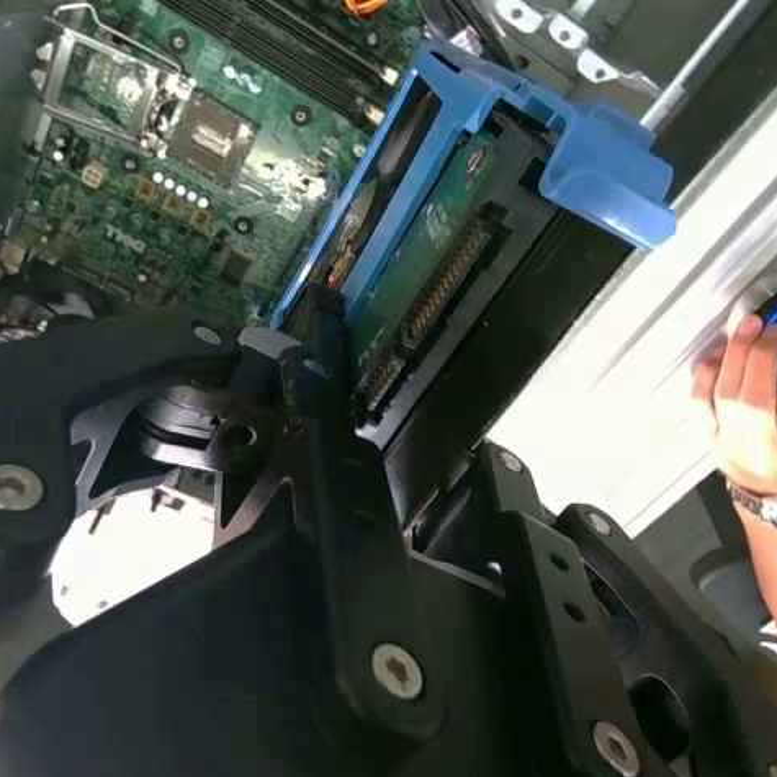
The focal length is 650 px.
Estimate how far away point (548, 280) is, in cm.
11.1
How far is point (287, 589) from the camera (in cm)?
7.5
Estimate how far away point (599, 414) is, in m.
0.49
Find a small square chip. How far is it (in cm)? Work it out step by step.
Location: (213, 138)
Edges: (179, 122), (246, 157)
Apparent span = sqrt((246 - 179)^2 + (157 - 122)^2) = 76 px
Actual span: about 4.2 cm
Distance = focal length * actual span / apparent span = 650 * 4.2 / 76 = 35.9 cm
